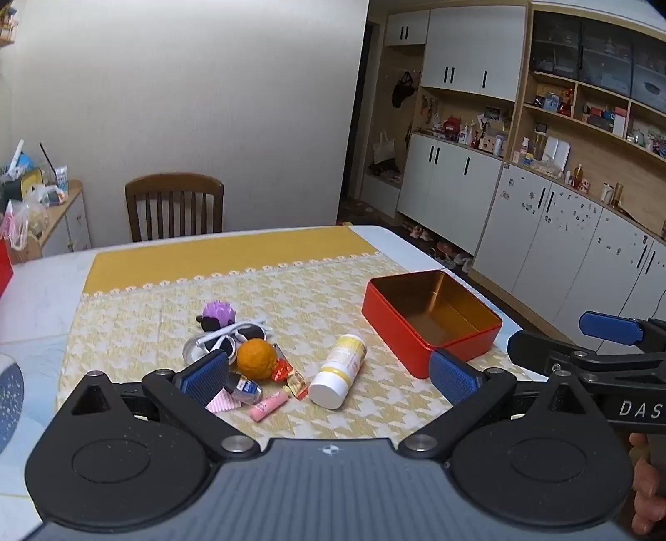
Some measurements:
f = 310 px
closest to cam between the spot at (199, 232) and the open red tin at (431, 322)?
open red tin at (431, 322)

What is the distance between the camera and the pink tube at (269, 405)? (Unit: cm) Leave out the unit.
34.3

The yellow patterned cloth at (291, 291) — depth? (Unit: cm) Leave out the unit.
57.9

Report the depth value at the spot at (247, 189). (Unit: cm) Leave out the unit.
138.8

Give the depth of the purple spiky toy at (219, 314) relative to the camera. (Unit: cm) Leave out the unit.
43.1

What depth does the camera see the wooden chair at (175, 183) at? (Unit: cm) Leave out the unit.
112.4

